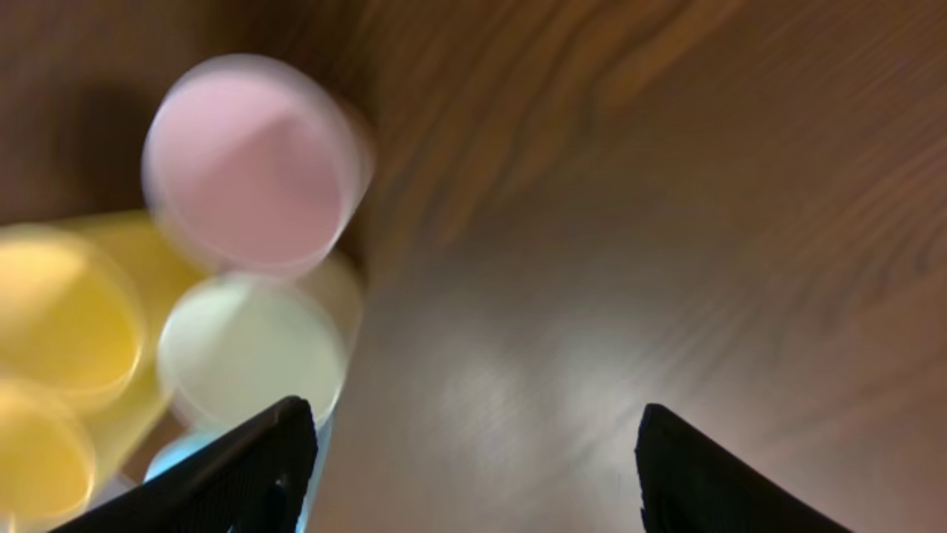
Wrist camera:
Advance the TCP 20 cm along its approach direction: would it remain short of the yellow bowl at (70, 317)?
Answer:
No.
How far to the left or right of where the gripper is pointing is the yellow bowl at (70, 317)? In centimeters, please. Number only. Positive means right.
Answer:
-17.3
